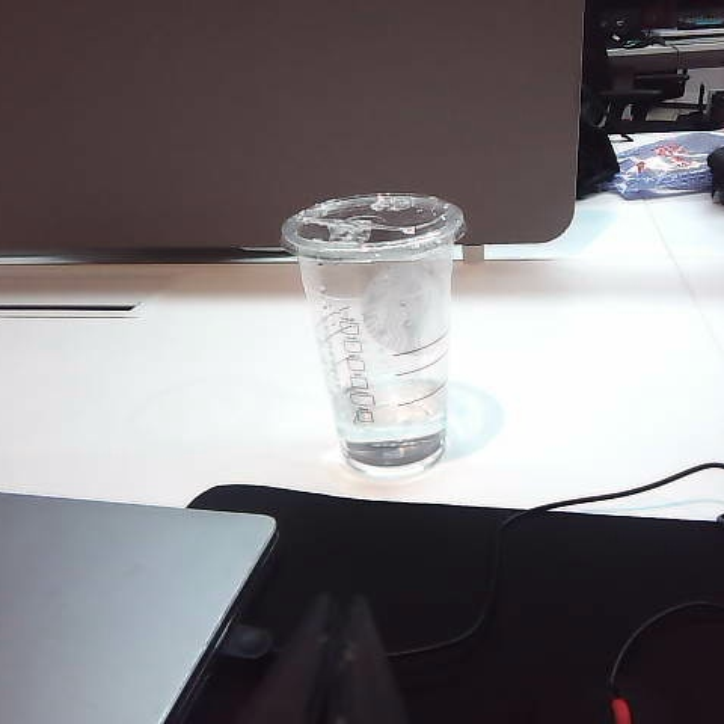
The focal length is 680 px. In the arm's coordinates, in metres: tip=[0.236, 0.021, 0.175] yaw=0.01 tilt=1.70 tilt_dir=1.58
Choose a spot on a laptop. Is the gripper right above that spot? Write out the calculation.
Laptop: pixel (70, 611)
Going straight down, the gripper lands: below the image
Error right in the image ~ -0.145 m
Error up in the image ~ 0.146 m
Image right, in the arm's axes = (cos(yaw), sin(yaw)) = (cos(0.01), sin(0.01)) = (1.000, 0.010)
Image up, in the arm's axes = (-sin(yaw), cos(yaw)) = (-0.010, 1.000)
Move = error right * image right + error up * image up = -0.145 * (1.000, 0.010) + 0.146 * (-0.010, 1.000) = (-0.146, 0.145) m
Target = tip + move = (0.236, 0.021) + (-0.146, 0.145) = (0.090, 0.166) m
Length of the move = sqrt((-0.146)**2 + 0.145**2) = 0.206 m
Lined up (within 0.02 m)? 0.206 >= 0.02, so no
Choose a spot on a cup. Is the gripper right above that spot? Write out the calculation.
Cup: pixel (374, 252)
Going straight down, the gripper lands: below the image
Error right in the image ~ -0.014 m
Error up in the image ~ 0.246 m
Image right, in the arm's axes = (cos(yaw), sin(yaw)) = (cos(0.01), sin(0.01)) = (1.000, 0.010)
Image up, in the arm's axes = (-sin(yaw), cos(yaw)) = (-0.010, 1.000)
Move = error right * image right + error up * image up = -0.014 * (1.000, 0.010) + 0.246 * (-0.010, 1.000) = (-0.016, 0.246) m
Target = tip + move = (0.236, 0.021) + (-0.016, 0.246) = (0.220, 0.267) m
Length of the move = sqrt((-0.016)**2 + 0.246**2) = 0.247 m
Lined up (within 0.02 m)? 0.247 >= 0.02, so no
